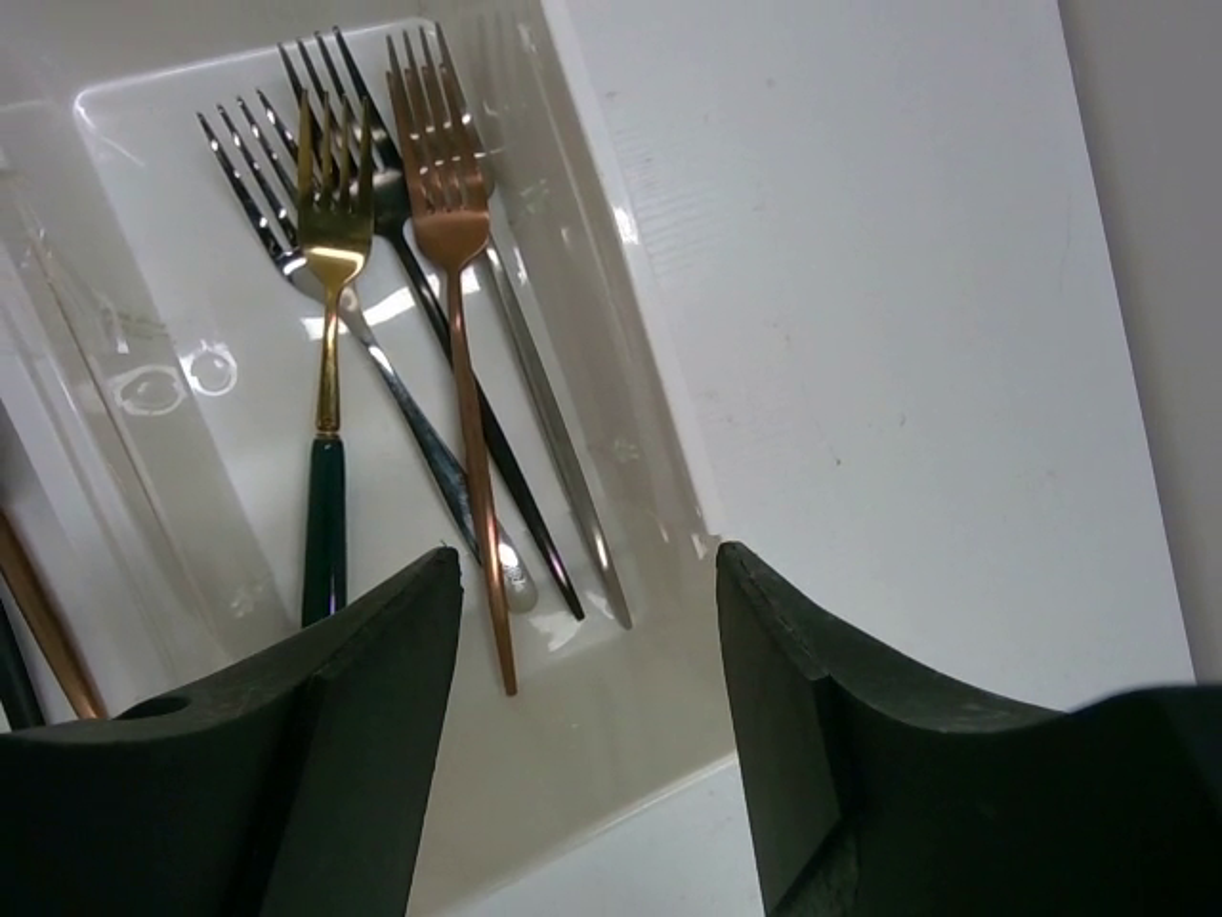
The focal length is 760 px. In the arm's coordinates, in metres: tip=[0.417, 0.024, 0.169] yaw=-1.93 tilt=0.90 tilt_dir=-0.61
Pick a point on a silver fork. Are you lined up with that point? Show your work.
Silver fork: at (281, 247)
Spot straight below the gripper: (497, 514)
Error right in the picture ~ -0.070 m
Error up in the picture ~ 0.091 m
Picture right, in the arm's axes = (cos(yaw), sin(yaw)) = (cos(-1.93), sin(-1.93)) = (-0.352, -0.936)
Picture up, in the arm's axes = (-sin(yaw), cos(yaw)) = (0.936, -0.352)
Move = error right * picture right + error up * picture up = -0.070 * (-0.352, -0.936) + 0.091 * (0.936, -0.352) = (0.110, 0.033) m
New position = tip + move = (0.417, 0.024) + (0.110, 0.033) = (0.527, 0.057) m
Distance to move = sqrt(0.110**2 + 0.033**2) = 0.115 m
Lined up (within 0.02 m)? 0.115 >= 0.02, so no
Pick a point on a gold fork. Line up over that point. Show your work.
Gold fork: at (443, 176)
Spot straight below the gripper: (497, 514)
Error right in the picture ~ -0.018 m
Error up in the picture ~ 0.114 m
Picture right, in the arm's axes = (cos(yaw), sin(yaw)) = (cos(-1.93), sin(-1.93)) = (-0.352, -0.936)
Picture up, in the arm's axes = (-sin(yaw), cos(yaw)) = (0.936, -0.352)
Move = error right * picture right + error up * picture up = -0.018 * (-0.352, -0.936) + 0.114 * (0.936, -0.352) = (0.113, -0.023) m
New position = tip + move = (0.417, 0.024) + (0.113, -0.023) = (0.530, 0.001) m
Distance to move = sqrt(0.113**2 + (-0.023)**2) = 0.115 m
Already lined up (within 0.02 m)? 0.115 >= 0.02, so no
